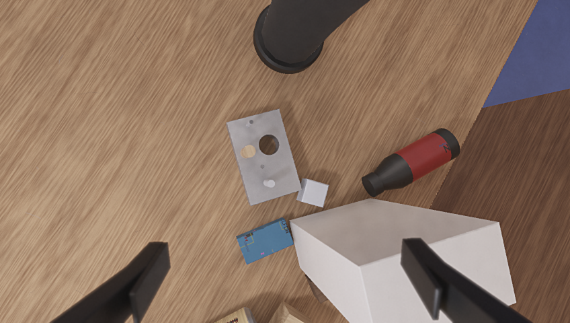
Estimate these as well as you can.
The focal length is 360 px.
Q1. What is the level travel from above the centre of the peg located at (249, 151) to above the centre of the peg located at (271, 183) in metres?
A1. About 0.044 m.

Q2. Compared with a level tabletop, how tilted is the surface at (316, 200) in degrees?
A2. About 0 degrees.

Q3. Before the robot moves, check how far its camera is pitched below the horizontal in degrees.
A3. About 78 degrees.

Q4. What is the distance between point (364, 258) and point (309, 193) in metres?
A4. About 0.184 m.

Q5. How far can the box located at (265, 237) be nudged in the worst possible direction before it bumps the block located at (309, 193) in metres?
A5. About 0.029 m.

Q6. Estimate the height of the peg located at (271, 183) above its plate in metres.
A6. About 0.031 m.

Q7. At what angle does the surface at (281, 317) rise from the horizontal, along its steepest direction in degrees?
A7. About 90 degrees.

